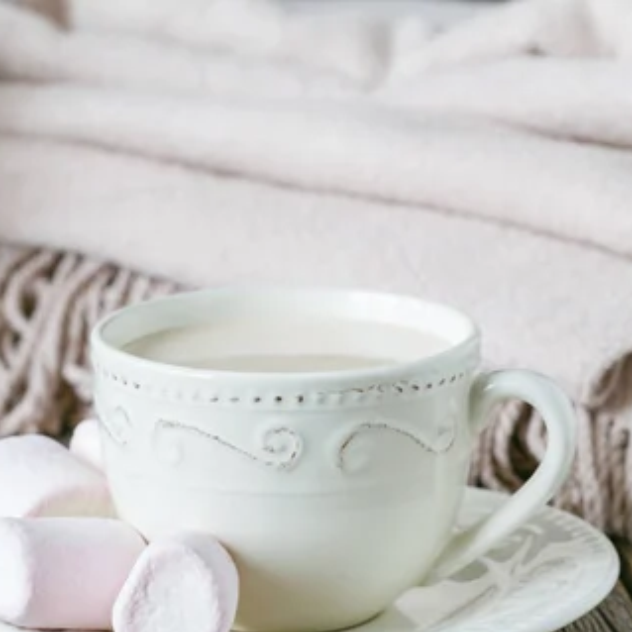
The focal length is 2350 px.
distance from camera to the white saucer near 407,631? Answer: 0.564 metres
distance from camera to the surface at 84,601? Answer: 0.549 metres
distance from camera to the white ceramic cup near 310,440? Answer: 0.535 metres
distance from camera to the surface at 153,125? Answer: 0.732 metres
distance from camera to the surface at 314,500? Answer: 0.541 metres
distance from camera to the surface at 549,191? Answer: 0.641 metres
